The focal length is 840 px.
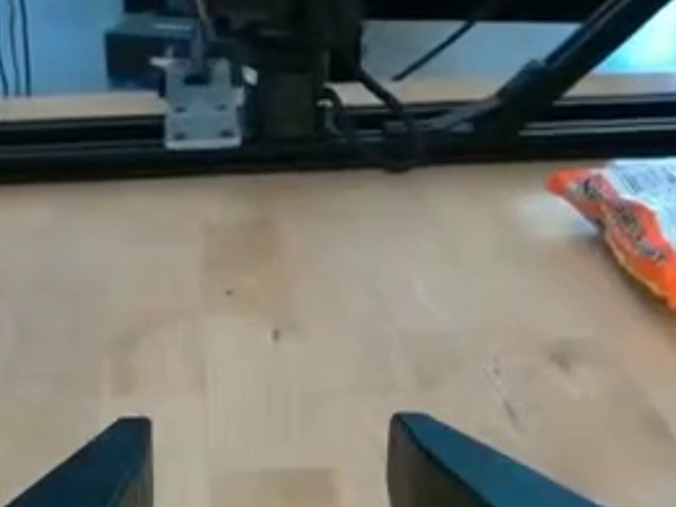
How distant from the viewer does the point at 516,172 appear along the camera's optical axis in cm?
58.7

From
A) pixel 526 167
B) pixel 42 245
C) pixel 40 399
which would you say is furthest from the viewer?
pixel 526 167

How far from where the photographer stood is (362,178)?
0.572 metres

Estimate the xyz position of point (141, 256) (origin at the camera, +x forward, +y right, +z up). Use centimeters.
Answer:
(46.8, -11.2, -0.1)

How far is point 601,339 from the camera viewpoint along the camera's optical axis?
16.62 inches

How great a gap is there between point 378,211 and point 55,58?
2673 millimetres

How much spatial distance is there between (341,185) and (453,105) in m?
0.121

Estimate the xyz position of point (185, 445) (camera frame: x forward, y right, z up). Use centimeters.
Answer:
(33.7, -6.3, -7.9)

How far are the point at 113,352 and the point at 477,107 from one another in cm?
32.1

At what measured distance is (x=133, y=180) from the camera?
1.824 ft

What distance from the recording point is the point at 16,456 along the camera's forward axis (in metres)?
0.323

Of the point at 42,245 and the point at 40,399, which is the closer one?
the point at 40,399

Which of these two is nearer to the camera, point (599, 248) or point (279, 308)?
point (279, 308)

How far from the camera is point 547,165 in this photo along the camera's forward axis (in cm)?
60.2

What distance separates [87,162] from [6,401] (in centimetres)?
23.9

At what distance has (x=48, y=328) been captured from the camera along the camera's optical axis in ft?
1.317

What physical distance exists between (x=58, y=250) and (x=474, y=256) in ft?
0.770

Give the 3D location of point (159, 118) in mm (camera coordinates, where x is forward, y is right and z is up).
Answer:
(604, -130, 98)

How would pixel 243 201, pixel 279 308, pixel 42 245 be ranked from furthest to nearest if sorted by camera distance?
pixel 243 201 → pixel 42 245 → pixel 279 308

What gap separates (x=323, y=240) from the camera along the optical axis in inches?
19.55

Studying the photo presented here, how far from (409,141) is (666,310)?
8.15 inches

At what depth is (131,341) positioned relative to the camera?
397 mm

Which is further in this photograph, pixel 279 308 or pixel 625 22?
pixel 625 22
